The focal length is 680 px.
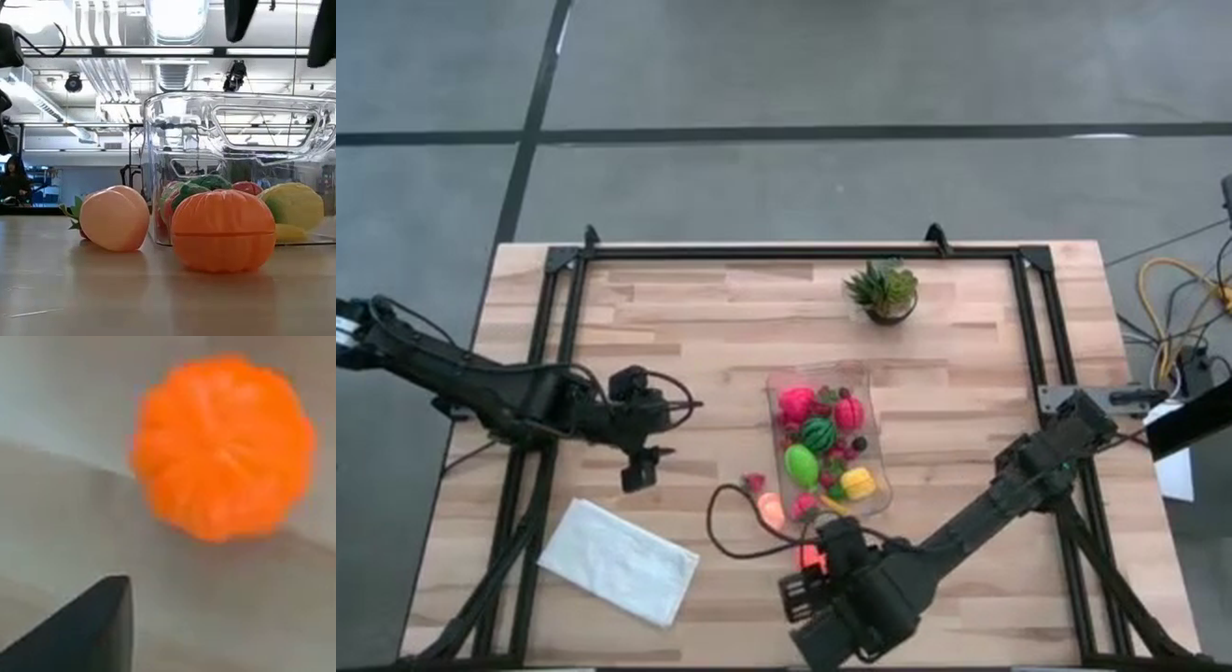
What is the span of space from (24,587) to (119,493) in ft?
0.148

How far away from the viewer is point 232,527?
0.611 feet

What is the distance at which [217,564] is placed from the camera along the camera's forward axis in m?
0.215

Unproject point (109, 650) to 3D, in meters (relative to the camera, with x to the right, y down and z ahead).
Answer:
(-0.007, 0.018, 0.086)

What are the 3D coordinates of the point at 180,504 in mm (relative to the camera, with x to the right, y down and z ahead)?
(4, 0, 186)

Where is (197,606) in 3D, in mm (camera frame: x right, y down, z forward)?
(10, 32, 217)

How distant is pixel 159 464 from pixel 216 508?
19mm

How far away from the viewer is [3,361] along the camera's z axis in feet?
0.749

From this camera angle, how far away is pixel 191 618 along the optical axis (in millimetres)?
217

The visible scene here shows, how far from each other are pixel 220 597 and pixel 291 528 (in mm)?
31

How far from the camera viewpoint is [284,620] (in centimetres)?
21.1

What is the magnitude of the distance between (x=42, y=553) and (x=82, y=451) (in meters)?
0.036

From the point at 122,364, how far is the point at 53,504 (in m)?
0.051

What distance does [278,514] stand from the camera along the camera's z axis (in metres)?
0.185

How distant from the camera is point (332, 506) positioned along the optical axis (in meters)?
0.207

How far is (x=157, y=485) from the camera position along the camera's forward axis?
0.614ft

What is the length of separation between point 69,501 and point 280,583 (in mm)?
73

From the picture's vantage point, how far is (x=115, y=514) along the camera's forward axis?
0.222 metres
